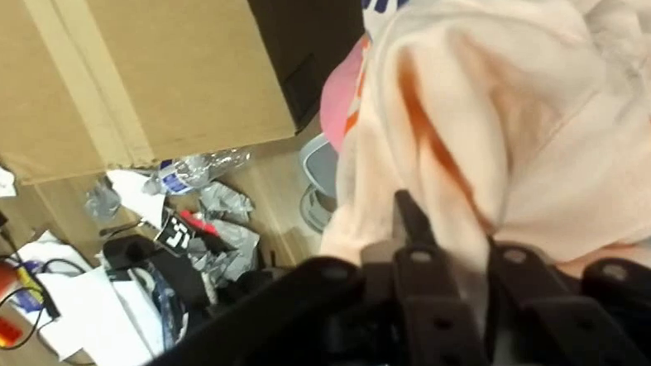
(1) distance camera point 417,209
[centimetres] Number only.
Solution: 15.4
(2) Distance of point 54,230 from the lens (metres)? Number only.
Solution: 1.132
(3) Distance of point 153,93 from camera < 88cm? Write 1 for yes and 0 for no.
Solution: 1
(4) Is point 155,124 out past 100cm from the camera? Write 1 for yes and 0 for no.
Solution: 0
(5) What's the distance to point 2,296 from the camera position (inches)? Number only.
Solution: 47.3
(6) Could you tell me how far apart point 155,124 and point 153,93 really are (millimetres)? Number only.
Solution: 31
